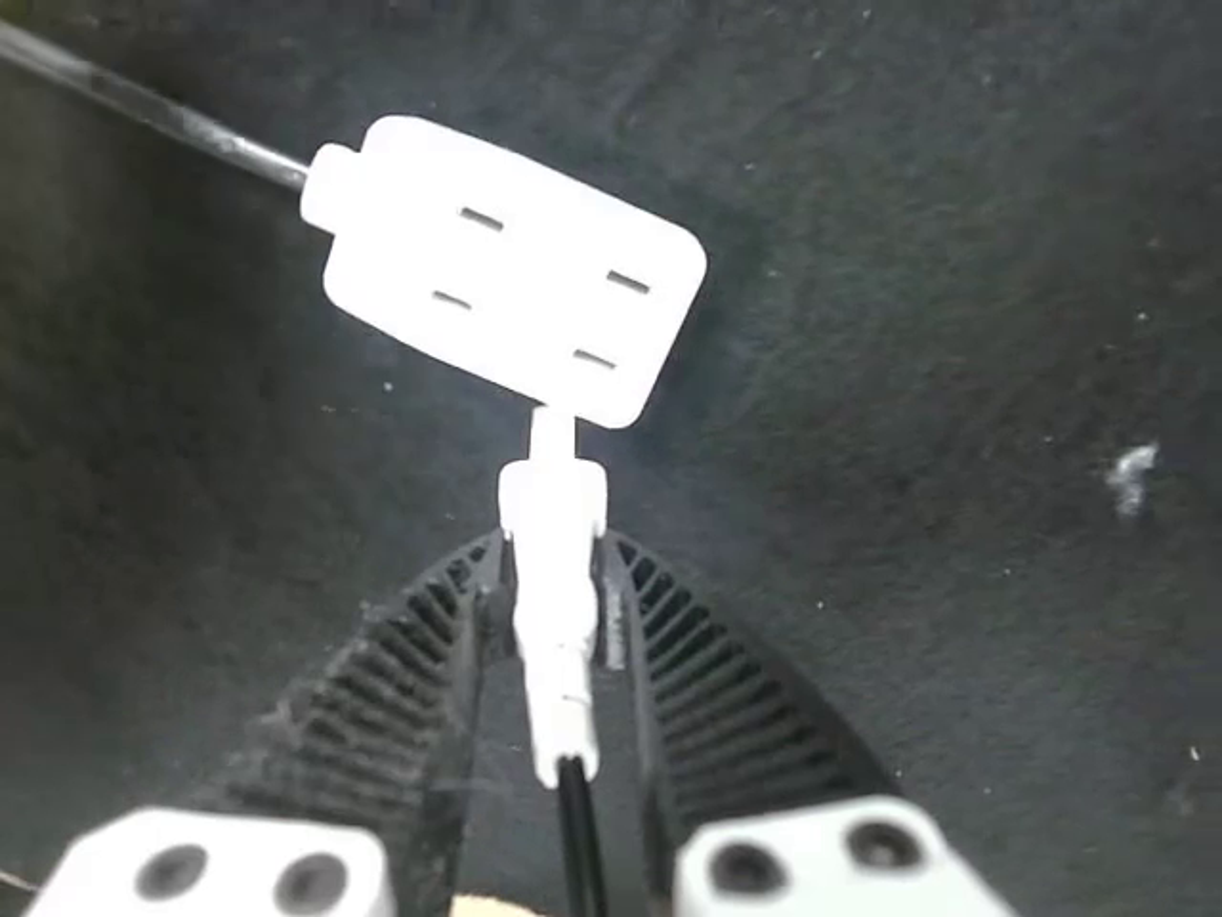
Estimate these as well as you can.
- the white plug at pixel (472, 253) max extent: 6 cm.
